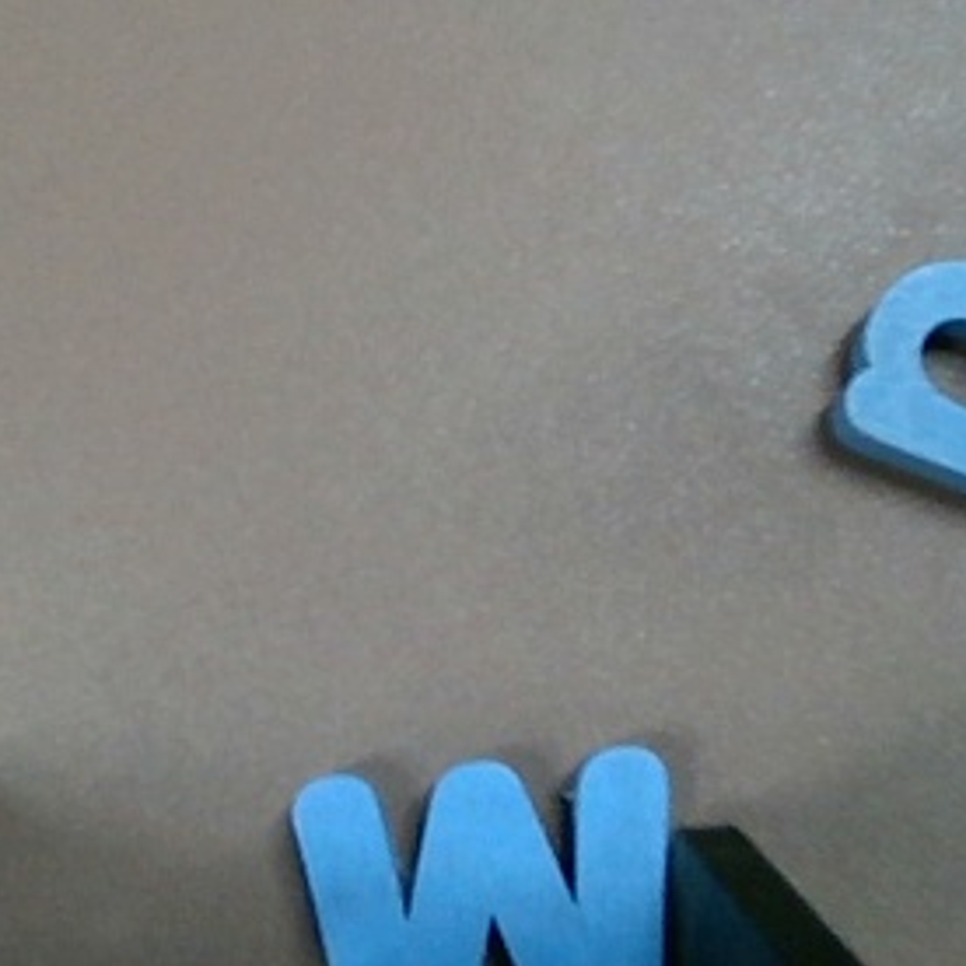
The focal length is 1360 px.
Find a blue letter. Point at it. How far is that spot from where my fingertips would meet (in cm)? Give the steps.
Where the fingertips would meet: pixel (289, 860), depth ≈ 16.4 cm
Blue letter: pixel (586, 946), depth ≈ 13.7 cm
Ahead = object depth - fingertip depth = 13.7 - 16.4 = -2.7 cm
Right of the fingertips ≈ 3.2 cm
Down from the fingertips ≈ -0.2 cm
Total distance = √(ahead² + right² + down²) = √((-2.7)² + 3.2² + (-0.2)²) = 4.2 cm
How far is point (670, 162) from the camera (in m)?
0.162
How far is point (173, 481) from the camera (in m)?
0.157
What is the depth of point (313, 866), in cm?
14.0
